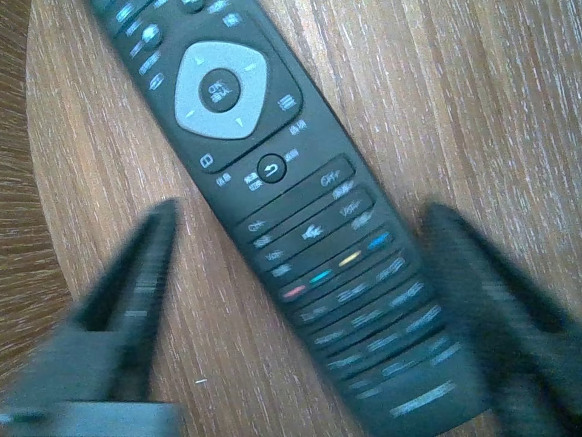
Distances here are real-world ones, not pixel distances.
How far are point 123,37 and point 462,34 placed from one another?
0.114 m

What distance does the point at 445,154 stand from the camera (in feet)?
0.452

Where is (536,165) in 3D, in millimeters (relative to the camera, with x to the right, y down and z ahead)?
(82, -17, 135)

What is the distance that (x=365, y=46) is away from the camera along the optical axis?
0.137m

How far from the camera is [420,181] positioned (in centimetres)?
13.9

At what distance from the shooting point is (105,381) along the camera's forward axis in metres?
0.060

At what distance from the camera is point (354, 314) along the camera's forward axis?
0.121 meters

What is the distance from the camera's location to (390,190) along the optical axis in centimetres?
14.0

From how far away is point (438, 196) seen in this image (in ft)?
0.456

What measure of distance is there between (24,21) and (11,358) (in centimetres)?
13.1

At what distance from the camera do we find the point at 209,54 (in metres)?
0.124

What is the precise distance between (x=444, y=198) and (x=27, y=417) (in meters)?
0.130

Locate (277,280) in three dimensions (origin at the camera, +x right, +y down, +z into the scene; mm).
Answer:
(-4, 20, 127)

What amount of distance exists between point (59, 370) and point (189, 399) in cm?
10.7

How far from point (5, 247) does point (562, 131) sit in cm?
19.7

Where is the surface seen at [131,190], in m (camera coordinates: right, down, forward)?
(-0.064, -0.011, 0.153)

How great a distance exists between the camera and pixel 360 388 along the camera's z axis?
0.399 ft

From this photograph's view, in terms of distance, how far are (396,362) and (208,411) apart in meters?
0.084
